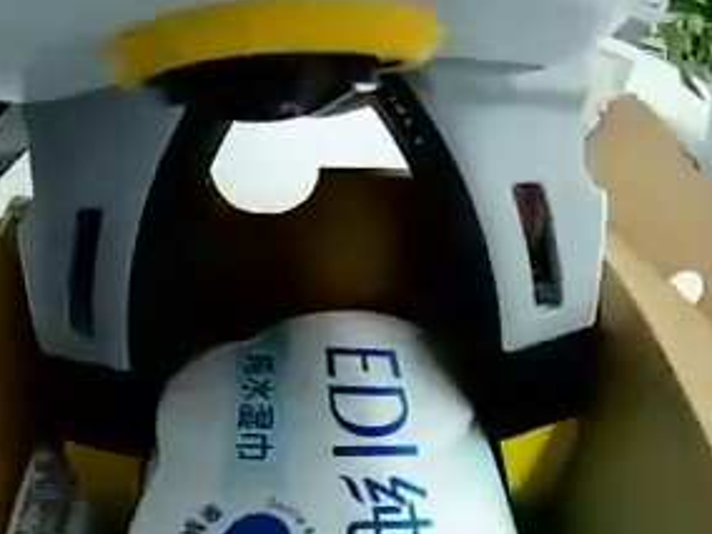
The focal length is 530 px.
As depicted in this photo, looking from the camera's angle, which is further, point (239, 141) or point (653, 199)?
point (239, 141)

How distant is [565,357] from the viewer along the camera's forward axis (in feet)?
0.34

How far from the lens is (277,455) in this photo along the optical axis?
93mm

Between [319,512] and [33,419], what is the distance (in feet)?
0.33

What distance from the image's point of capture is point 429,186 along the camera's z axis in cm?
9.6

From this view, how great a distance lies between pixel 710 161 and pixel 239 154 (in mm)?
408

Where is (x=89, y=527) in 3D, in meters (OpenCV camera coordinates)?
(-0.067, 0.062, 0.108)

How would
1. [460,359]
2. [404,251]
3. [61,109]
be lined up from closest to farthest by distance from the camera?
[61,109] < [460,359] < [404,251]

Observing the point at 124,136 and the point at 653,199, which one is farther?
the point at 653,199

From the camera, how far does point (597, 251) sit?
3.80 inches

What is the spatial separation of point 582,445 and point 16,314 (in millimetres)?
150

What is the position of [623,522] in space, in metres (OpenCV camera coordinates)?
(0.053, 0.047, 0.085)

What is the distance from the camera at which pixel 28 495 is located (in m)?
0.11

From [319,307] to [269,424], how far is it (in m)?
0.06

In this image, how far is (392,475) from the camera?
91 mm

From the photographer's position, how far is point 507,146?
0.09 m

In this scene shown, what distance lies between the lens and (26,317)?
132 mm

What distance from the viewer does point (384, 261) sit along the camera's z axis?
0.15 meters

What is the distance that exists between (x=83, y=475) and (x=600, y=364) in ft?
0.40

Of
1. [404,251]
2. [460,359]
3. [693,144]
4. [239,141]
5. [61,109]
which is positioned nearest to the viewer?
[61,109]

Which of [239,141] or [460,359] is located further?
[239,141]

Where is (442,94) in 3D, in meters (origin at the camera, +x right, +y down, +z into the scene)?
(0.014, -0.029, 0.082)
